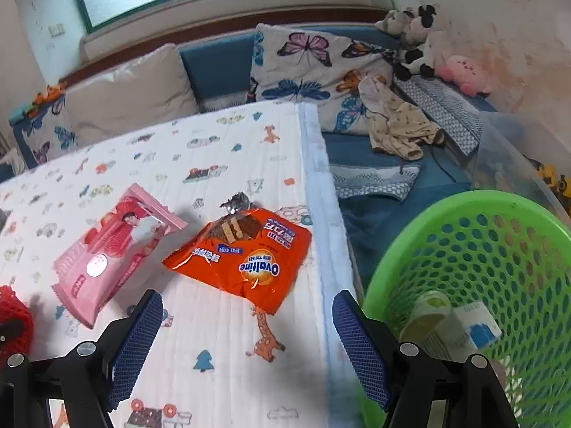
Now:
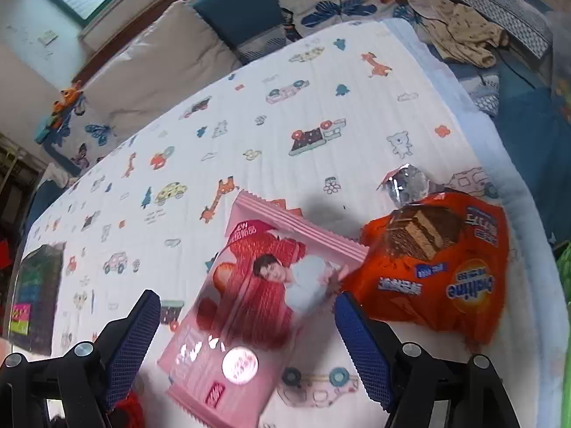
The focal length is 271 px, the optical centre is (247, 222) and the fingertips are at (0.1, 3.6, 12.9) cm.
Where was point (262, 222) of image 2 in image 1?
[136, 198]
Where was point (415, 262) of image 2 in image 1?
[218, 242]
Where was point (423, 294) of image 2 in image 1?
[220, 262]
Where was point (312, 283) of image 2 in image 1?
[147, 228]
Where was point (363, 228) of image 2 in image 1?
[206, 230]
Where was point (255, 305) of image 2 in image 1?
[115, 233]
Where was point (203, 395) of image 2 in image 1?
[72, 283]
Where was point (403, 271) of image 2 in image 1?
[210, 246]
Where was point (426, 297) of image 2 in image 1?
[222, 266]
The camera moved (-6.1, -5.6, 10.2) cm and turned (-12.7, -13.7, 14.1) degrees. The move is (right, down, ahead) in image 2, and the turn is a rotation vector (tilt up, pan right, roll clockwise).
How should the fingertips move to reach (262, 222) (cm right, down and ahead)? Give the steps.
In image 1: (136, 198)
Lens distortion: too large to triangulate
Depth by eye ~ 14.3 cm
Right of the camera = (x - centre x) * depth / focal length = (262 - 247) * 14.3 / 271 = 0.8 cm
Down from the camera = (y - centre y) * depth / focal length = (222 - 222) * 14.3 / 271 = 0.0 cm
From the fingertips = (right, down, depth) - fingertips = (0.8, 0.0, 14.3) - (0.1, 3.6, 12.9) = (0.7, -3.6, 1.4) cm
Would closing now pinch that exact spot? no
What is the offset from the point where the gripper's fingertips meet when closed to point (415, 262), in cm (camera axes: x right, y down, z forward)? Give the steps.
In image 1: (218, 242)
Lens distortion: too large to triangulate
Depth by eye ~ 12.5 cm
Right of the camera ~ 9.1 cm
Down from the camera ~ 2.1 cm
From the fingertips = (right, down, depth) - fingertips = (9.1, 2.1, 12.5) - (0.1, 3.6, 12.9) = (9.0, -1.5, -0.4) cm
Would closing now pinch that exact spot? no
